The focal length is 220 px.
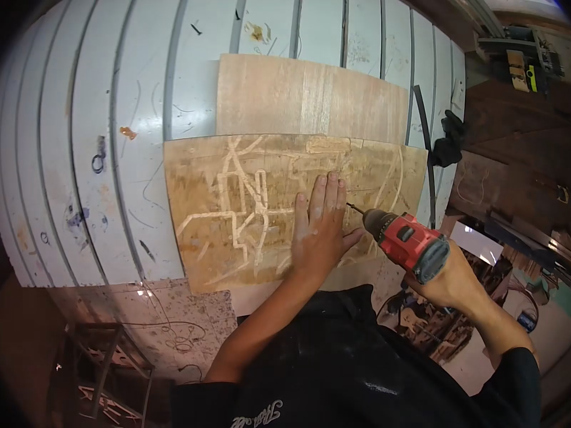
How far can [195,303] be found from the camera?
4.520 ft

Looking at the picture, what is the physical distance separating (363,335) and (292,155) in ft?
0.978

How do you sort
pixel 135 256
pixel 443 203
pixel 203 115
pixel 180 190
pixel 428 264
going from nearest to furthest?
pixel 428 264
pixel 180 190
pixel 203 115
pixel 135 256
pixel 443 203

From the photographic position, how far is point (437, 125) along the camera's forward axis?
47.7 centimetres

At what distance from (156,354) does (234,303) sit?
1.793m

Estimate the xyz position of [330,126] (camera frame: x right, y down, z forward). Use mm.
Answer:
(72, -146, 338)

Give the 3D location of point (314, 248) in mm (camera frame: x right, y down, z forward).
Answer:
(48, 58, 357)

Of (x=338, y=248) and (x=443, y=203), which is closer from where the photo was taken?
(x=338, y=248)

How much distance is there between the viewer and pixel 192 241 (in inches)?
12.49

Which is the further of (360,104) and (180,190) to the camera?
(360,104)

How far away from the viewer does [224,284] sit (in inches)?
14.43

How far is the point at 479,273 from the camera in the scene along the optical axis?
5.156ft

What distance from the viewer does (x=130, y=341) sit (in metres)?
1.284

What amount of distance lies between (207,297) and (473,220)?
2402 mm

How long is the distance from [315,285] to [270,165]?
0.211m

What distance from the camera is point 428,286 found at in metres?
0.217

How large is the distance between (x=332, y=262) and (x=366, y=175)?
6.64 inches

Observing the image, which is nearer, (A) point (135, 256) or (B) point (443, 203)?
(A) point (135, 256)

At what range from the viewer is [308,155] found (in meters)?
0.327

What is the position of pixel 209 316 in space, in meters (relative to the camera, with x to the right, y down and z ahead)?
(-0.584, 0.755, 1.447)

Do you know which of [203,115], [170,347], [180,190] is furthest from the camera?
[170,347]

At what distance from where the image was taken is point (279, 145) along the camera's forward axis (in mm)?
305

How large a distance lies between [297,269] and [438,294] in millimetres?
232
